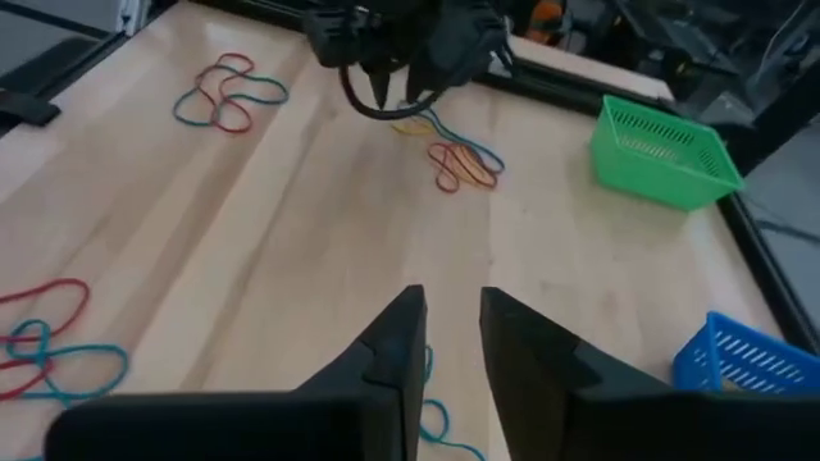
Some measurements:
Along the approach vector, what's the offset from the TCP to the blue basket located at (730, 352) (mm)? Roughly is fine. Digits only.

178

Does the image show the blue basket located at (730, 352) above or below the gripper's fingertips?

below

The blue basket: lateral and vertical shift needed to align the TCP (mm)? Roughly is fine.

right 243, then down 148

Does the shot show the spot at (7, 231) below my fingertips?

no

